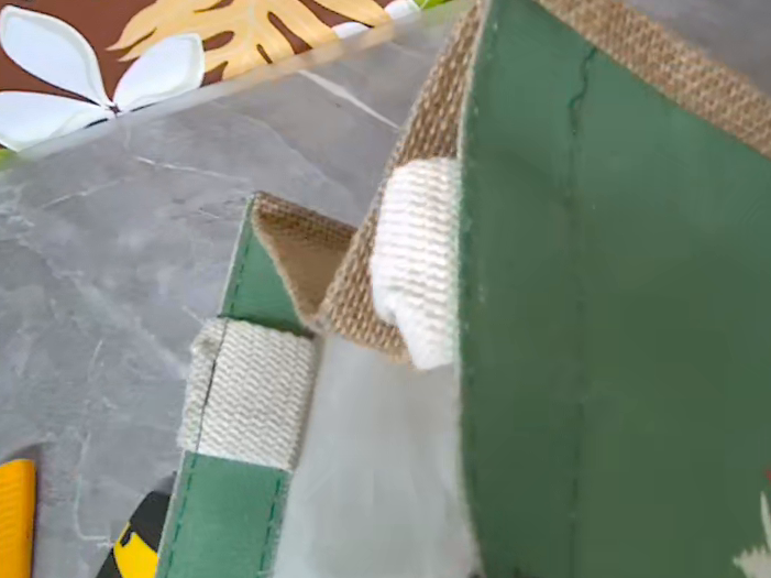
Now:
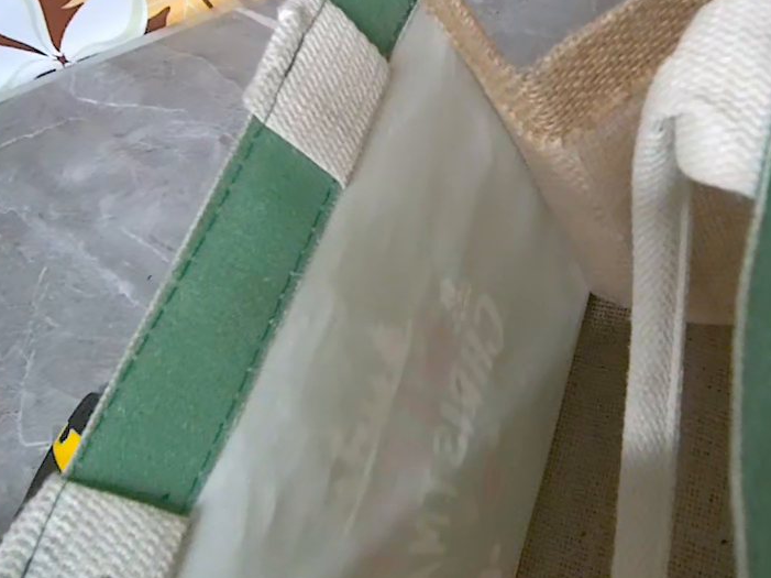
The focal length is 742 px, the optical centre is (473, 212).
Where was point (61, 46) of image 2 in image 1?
[114, 97]
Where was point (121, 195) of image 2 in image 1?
[180, 268]
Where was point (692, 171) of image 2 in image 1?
moved
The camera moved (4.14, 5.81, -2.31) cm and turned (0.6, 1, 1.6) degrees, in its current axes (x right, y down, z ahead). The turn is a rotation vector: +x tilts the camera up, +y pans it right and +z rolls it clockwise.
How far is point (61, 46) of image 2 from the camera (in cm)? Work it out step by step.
Match in image 1: (114, 97)
Lens distortion: small, but non-square pixels can throw off triangulation
Estimated depth ≈ 63.7 cm
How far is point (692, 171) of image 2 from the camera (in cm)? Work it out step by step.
Match in image 1: it moved, so can't triangulate
Estimated depth ≈ 13.4 cm
